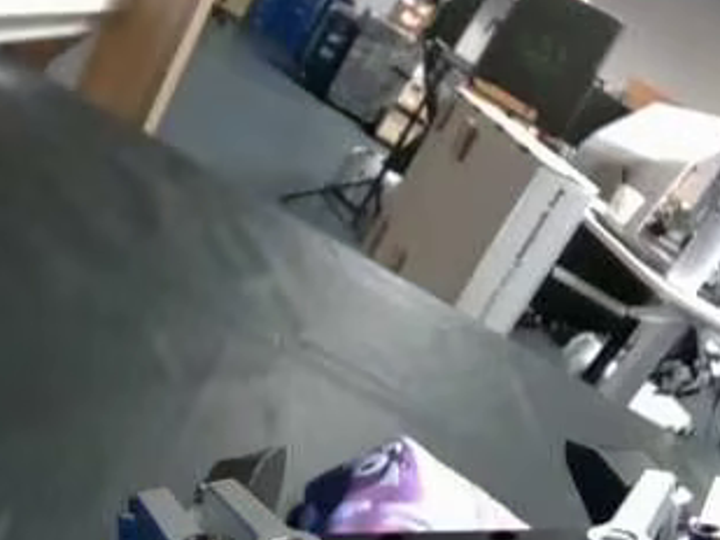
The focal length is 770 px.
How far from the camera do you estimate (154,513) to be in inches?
6.93

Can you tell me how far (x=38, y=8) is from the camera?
2.619ft

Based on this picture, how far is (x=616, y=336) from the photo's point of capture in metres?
2.386

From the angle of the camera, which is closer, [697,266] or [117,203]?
[117,203]

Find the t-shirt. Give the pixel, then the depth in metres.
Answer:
[387,489], 0.244 metres

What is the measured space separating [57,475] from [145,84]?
880 millimetres

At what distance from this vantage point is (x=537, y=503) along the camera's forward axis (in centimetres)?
39.2

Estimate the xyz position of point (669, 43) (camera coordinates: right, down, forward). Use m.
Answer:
(2.531, -1.850, 6.119)

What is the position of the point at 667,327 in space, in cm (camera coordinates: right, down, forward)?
(62.3, 11.5, 151.6)

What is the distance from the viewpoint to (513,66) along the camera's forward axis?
220.0cm

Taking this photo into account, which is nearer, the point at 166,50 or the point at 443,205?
the point at 166,50

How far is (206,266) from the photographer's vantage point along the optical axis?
1.397ft

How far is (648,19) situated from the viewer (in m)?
6.100

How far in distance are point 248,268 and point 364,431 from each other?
0.135m

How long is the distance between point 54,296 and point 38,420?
0.080 m

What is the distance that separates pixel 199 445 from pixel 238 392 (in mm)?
48

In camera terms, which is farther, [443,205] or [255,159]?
[255,159]

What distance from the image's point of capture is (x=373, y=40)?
5.840 metres
